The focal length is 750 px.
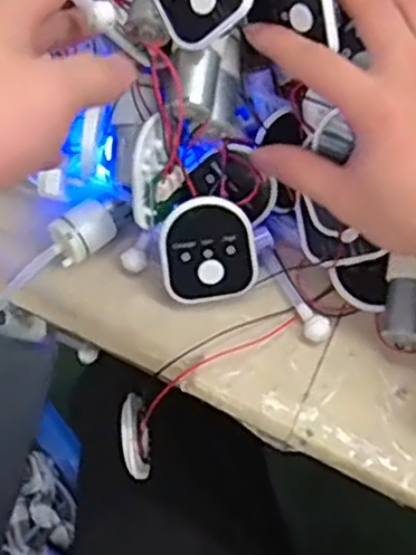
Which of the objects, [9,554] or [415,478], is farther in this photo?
[9,554]

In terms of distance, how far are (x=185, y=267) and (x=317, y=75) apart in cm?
12.0

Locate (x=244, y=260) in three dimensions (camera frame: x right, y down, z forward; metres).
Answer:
(0.019, -0.009, 0.396)

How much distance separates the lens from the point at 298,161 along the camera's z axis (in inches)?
14.94

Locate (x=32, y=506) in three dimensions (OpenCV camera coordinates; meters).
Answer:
(-0.238, 0.309, 1.032)

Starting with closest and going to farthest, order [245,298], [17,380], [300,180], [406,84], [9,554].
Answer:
[17,380]
[406,84]
[300,180]
[245,298]
[9,554]

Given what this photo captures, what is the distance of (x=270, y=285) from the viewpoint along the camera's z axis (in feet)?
1.376

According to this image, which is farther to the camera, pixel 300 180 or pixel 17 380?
pixel 300 180

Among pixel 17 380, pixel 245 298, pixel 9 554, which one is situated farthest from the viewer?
pixel 9 554

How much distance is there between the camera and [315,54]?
0.348 metres

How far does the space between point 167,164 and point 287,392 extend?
0.435 ft

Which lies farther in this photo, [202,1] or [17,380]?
[202,1]

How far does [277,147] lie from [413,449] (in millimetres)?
167

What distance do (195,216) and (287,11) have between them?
0.112m

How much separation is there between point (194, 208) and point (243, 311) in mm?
69

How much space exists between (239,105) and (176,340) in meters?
0.137

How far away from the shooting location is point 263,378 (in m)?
0.397

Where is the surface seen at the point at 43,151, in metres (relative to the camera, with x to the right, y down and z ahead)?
(-0.056, -0.042, 0.246)

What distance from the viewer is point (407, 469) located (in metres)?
0.382

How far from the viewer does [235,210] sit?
1.255 ft

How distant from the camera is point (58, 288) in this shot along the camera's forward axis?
1.323 ft

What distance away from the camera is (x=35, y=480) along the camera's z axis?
1.049 meters

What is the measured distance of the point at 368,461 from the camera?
381mm
